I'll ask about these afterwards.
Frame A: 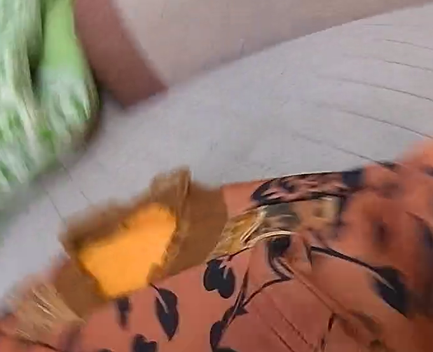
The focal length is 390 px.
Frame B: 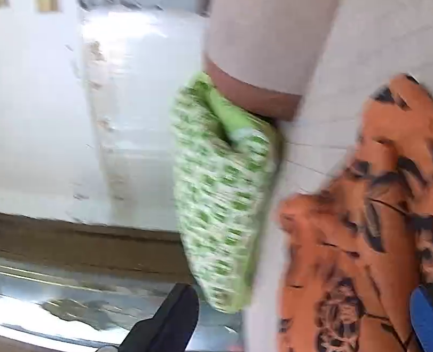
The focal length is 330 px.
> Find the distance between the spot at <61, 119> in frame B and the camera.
112.9cm.
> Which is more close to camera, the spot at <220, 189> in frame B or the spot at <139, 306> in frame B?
The spot at <220, 189> in frame B.
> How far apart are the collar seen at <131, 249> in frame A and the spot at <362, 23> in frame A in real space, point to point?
28.7cm.
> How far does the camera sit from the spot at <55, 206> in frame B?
149.5cm.
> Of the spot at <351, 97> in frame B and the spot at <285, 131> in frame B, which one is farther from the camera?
The spot at <285, 131> in frame B.
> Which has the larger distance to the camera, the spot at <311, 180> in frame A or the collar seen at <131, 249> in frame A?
The collar seen at <131, 249> in frame A.
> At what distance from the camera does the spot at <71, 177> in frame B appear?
136.7cm.
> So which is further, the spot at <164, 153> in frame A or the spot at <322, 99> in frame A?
The spot at <164, 153> in frame A.
